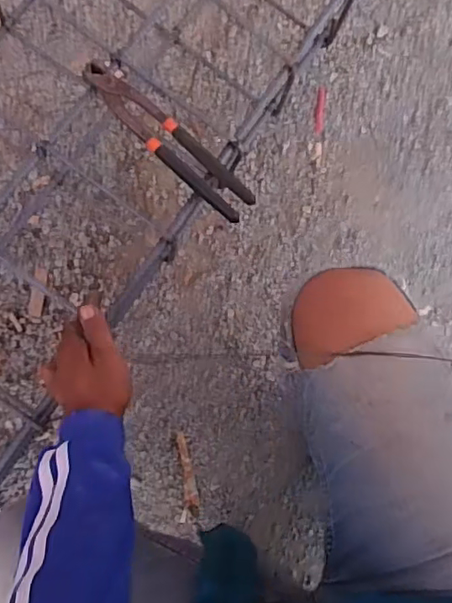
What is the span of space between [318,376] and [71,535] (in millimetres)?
230

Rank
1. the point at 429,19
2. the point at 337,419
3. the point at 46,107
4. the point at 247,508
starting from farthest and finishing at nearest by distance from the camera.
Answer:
1. the point at 429,19
2. the point at 46,107
3. the point at 247,508
4. the point at 337,419

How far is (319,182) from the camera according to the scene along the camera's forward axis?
928 millimetres

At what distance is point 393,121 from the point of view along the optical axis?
0.969 m

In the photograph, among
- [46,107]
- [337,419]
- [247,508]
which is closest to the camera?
[337,419]

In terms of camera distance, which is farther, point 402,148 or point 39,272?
point 402,148

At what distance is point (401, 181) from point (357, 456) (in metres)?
0.606

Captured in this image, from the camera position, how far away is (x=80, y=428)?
1.560 ft

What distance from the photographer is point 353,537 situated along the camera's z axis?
496 mm

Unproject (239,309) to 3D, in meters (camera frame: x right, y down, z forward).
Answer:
(0.021, 0.015, 0.873)

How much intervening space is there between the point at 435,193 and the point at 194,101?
0.423 meters

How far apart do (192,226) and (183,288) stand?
0.100 metres

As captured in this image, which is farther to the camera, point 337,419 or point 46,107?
point 46,107

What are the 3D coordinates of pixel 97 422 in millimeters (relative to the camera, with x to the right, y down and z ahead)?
(-109, 104, 483)

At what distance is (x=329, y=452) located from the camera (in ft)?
1.618

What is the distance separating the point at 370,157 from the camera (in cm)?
94.8

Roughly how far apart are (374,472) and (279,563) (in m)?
0.416

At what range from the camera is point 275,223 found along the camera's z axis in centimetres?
90.5

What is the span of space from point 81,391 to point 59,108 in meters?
0.566

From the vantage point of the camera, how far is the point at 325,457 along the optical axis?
1.636ft

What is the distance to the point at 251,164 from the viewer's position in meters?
0.920

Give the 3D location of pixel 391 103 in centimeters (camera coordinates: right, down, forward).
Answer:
(27.9, -33.0, 97.5)
